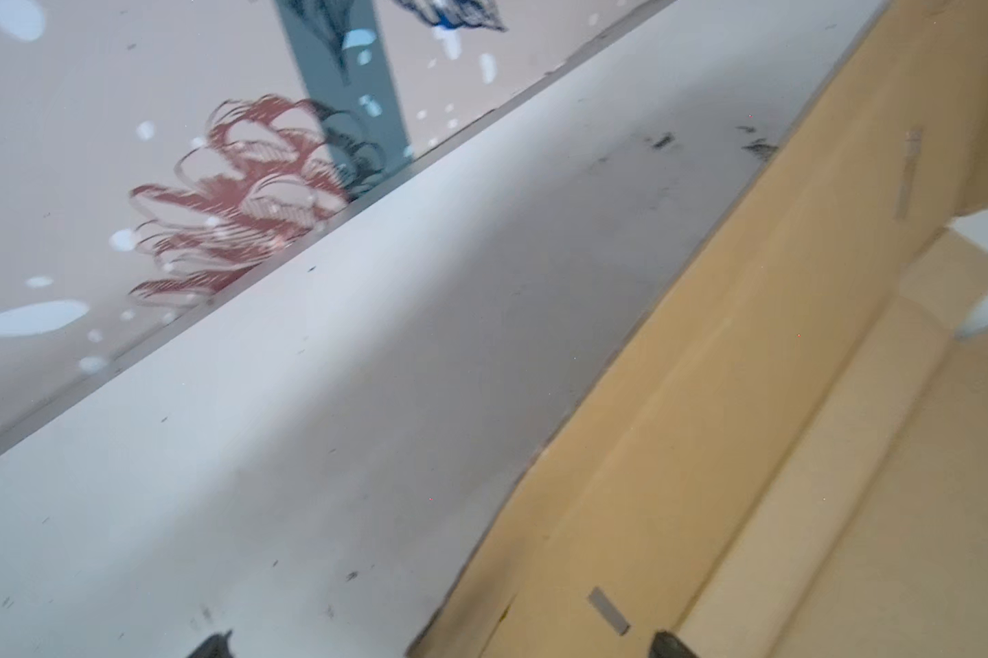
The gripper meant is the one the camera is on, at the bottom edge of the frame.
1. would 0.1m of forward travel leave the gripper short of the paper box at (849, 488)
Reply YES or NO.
YES.
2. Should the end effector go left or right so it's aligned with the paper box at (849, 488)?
Right.
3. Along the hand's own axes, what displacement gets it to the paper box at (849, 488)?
Right 0.263m; down 0.096m; forward 0.173m.
